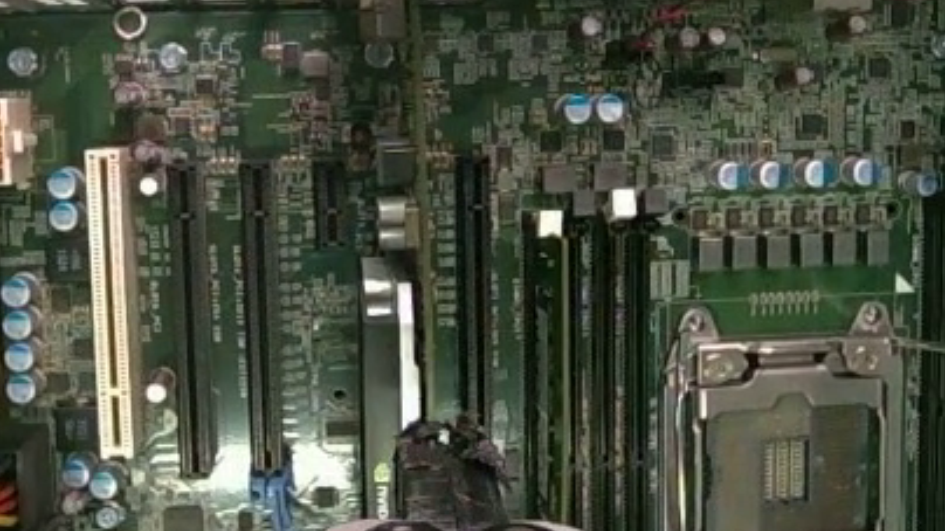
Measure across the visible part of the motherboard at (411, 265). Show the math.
Actual size ≈ 27.4 cm
Edges: (0, 260), (921, 273)
Apparent size = √((921 - 0)² + (273 - 260)²) = 921 px
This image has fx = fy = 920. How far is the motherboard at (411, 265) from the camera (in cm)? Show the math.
Distance = focal length · actual size / apparent size = 920 · 27.4 / 921 = 27.4 cm
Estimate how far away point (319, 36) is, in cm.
26.2
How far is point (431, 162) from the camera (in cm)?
26.6
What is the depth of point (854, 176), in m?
0.27
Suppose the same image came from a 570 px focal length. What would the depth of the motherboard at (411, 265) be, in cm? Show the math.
Distance = focal length · actual size / apparent size = 570 · 27.4 / 921 = 17.0 cm
